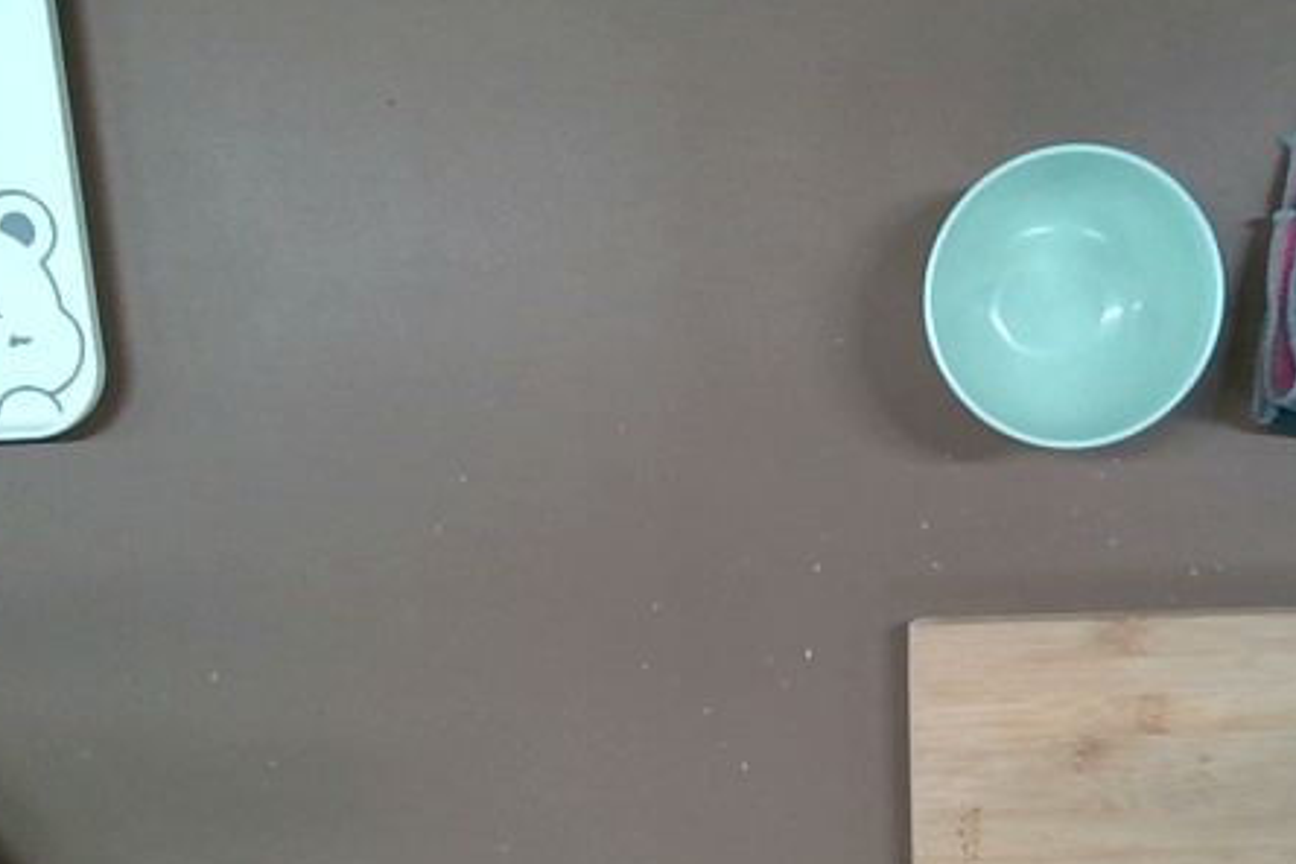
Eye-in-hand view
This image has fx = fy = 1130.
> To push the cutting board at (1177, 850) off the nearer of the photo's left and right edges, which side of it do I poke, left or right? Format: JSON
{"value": "left"}
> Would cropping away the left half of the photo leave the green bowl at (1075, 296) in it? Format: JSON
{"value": "yes"}
